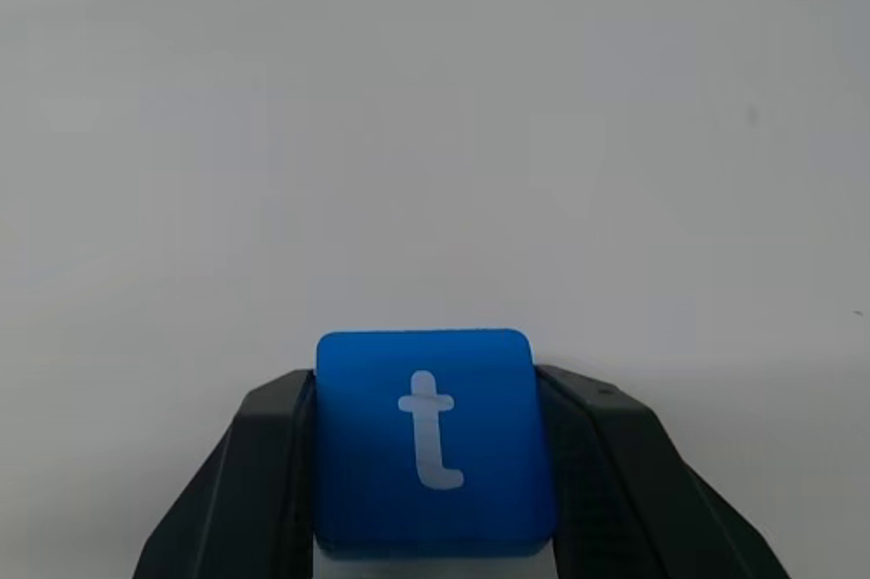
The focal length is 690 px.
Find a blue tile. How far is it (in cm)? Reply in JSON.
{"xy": [434, 466], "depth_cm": 8.9}
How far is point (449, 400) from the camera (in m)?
0.092
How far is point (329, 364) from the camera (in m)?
0.095
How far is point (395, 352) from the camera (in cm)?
9.6
